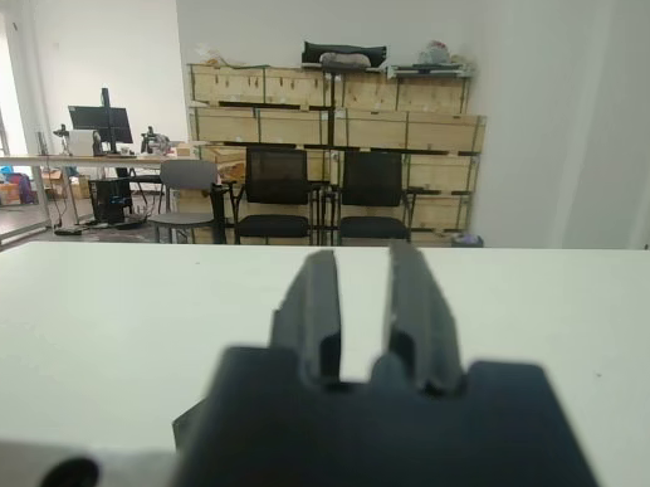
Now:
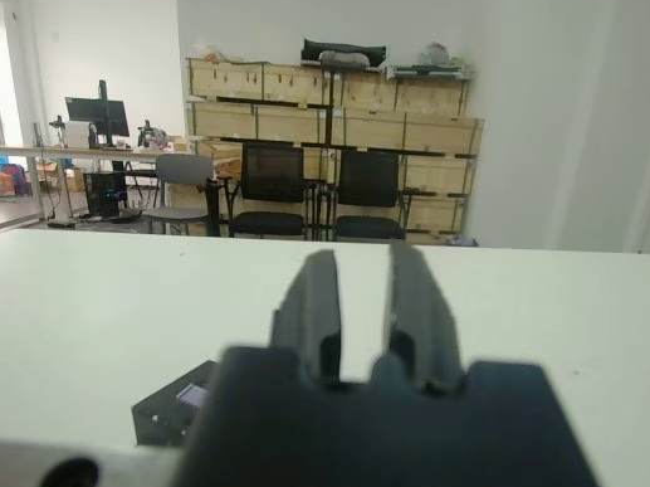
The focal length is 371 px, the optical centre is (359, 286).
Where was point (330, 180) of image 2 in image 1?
[333, 181]
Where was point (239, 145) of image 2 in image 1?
[242, 149]
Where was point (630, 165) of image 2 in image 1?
[634, 159]
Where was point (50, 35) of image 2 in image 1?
[52, 44]
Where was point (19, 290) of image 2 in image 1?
[43, 304]
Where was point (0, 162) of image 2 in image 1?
[5, 172]
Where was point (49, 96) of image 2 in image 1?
[52, 105]
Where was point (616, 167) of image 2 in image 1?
[621, 162]
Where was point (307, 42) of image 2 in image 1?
[307, 44]
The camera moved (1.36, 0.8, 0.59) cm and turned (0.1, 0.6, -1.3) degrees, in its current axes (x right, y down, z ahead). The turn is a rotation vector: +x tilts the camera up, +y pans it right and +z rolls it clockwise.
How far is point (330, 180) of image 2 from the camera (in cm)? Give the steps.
Match in image 1: (333, 181)
Lens distortion: small
Without the rotation = (333, 181) rotated by (-0.1, -0.6, 1.3) degrees = (331, 181)
Disparity in x = 331 - 330 = 1 px, too small to triangulate
Estimated depth: about 272.6 cm
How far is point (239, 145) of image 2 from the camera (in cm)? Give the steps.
Match in image 1: (242, 149)
Lens distortion: small
Without the rotation = (242, 149) rotated by (-0.1, -0.6, 1.3) degrees = (241, 147)
Disparity in x = 241 - 239 = 2 px, too small to triangulate
Estimated depth: about 276.7 cm
